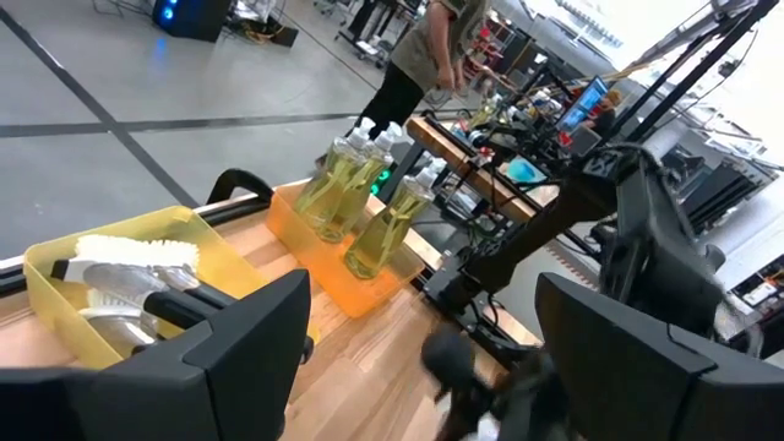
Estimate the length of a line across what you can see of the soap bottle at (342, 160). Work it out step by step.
Physical size ≈ 19.5 cm
Endpoints: (306, 221), (368, 119)
Size in the image = √((368 - 306)² + (221 - 119)²) = 119 px
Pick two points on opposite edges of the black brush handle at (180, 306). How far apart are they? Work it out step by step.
Physical size ≈ 3.1 cm
Endpoints: (172, 324), (186, 294)
Size in the image = √((186 - 172)² + (324 - 294)²) = 33 px
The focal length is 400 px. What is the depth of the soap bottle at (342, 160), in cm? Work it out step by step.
Depth = focal length · physical size / size in the image = 400 · 19.5 / 119 = 65.5 cm
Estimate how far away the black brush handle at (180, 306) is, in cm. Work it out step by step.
Depth = focal length · physical size / size in the image = 400 · 3.1 / 33 = 37.6 cm
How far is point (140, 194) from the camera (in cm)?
172.5
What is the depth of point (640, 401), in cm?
6.9
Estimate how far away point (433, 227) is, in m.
2.97
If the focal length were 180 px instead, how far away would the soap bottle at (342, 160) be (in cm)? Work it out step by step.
Depth = focal length · physical size / size in the image = 180 · 19.5 / 119 = 29.5 cm
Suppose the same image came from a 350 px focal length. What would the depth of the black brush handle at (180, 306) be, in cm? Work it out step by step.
Depth = focal length · physical size / size in the image = 350 · 3.1 / 33 = 32.9 cm
